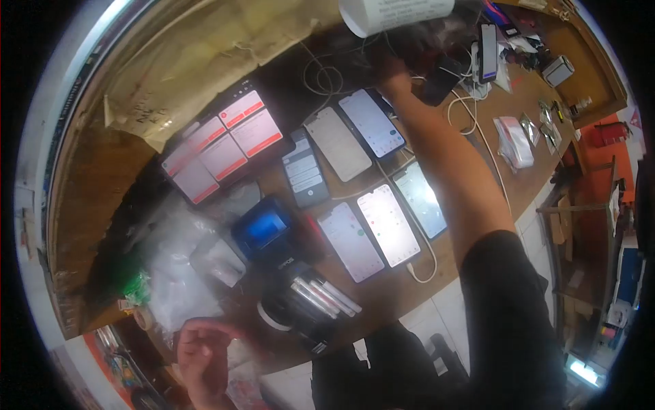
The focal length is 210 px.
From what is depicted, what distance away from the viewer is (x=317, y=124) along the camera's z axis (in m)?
0.42

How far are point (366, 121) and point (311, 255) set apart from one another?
301mm

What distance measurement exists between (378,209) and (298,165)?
0.18 meters

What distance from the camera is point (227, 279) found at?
41.4cm

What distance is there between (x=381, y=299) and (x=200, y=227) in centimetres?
39.7

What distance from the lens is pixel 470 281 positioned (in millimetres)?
173

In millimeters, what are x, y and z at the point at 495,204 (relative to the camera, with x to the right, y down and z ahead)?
(172, -2, 173)

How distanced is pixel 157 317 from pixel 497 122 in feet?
4.10

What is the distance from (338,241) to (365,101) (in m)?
0.31

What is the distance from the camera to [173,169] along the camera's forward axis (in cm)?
30.8

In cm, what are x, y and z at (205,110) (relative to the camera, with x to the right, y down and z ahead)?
(-21.5, -16.1, 27.5)

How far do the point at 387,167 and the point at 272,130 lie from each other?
0.24 m

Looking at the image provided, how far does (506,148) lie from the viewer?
0.40 meters

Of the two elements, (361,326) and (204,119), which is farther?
(361,326)

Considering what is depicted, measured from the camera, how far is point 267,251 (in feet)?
1.38

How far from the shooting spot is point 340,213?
41.4 cm

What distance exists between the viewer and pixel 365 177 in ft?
1.36

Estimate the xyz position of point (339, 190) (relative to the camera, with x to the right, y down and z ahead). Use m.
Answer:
(0.011, -0.030, 0.415)

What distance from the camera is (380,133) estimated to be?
0.41m
